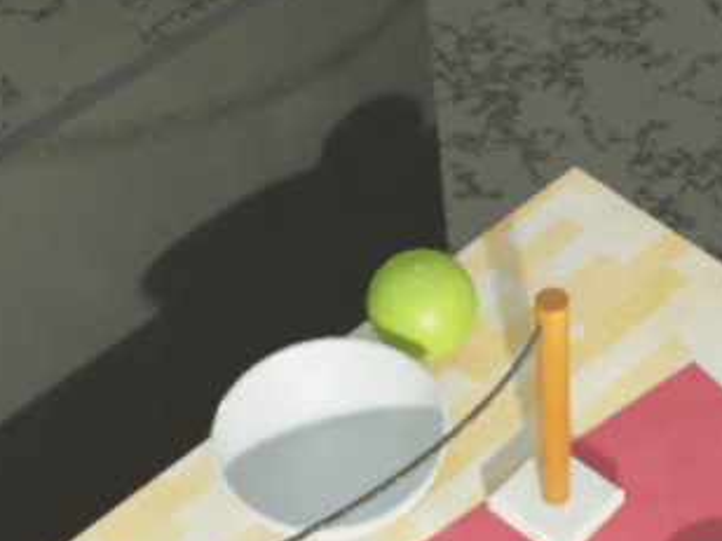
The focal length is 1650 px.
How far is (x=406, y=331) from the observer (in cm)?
114.4

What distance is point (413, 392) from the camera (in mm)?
1126

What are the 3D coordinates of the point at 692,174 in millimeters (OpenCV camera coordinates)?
(434, -125, 2142)

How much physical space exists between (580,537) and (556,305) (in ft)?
0.659

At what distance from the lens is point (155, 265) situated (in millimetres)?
1309

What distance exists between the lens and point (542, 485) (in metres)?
1.070

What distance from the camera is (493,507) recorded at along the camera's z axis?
1.092 m

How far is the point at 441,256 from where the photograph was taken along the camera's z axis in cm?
116.5

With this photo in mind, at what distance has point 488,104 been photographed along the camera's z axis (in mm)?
2268

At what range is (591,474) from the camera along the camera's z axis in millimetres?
1092

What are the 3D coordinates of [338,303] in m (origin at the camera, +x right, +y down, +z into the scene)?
(-0.020, 0.030, 1.510)

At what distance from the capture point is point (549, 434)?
1021 mm

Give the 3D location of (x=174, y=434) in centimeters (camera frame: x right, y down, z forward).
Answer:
(-16.1, 14.2, 144.6)
